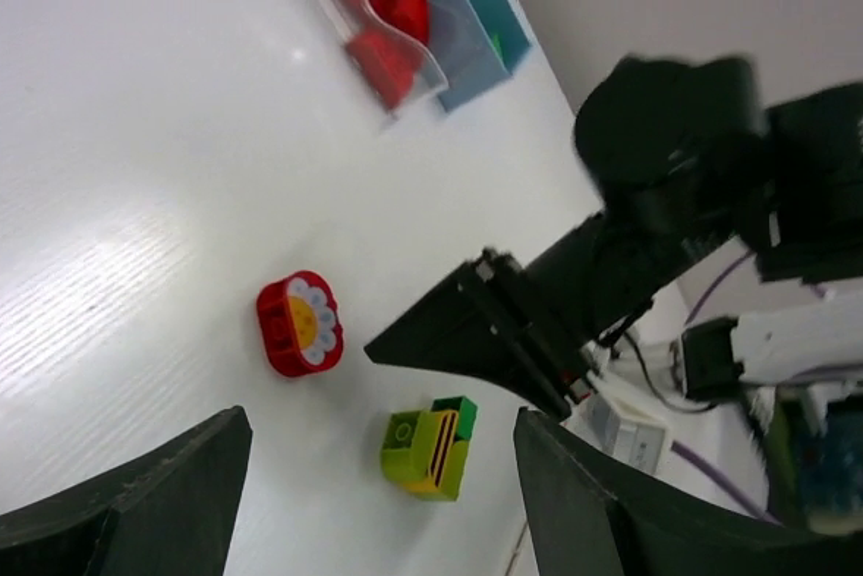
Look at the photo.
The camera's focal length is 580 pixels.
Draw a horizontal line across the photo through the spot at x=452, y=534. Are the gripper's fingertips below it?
No.
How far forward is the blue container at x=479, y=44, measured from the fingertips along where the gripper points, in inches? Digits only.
17
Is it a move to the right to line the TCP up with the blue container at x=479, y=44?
Yes.
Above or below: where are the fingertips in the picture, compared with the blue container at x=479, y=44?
Below.
